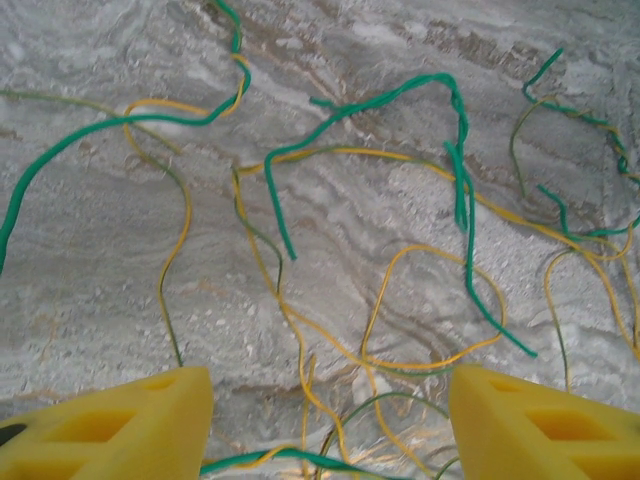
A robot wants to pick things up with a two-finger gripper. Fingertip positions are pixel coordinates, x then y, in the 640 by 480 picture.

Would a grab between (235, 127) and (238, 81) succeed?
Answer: No

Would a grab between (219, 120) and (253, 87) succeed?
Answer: No

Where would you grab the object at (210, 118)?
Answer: [[211, 92], [262, 114]]

